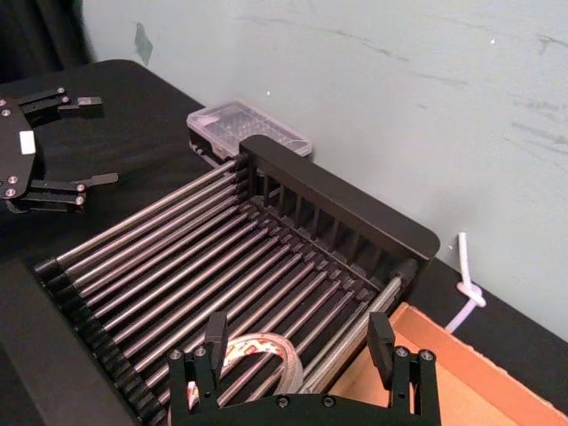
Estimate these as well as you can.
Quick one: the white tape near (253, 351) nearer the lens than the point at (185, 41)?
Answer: Yes
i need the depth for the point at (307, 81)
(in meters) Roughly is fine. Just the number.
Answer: 0.40
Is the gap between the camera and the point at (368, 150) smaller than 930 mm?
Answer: Yes
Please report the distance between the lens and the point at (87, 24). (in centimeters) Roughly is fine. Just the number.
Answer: 79
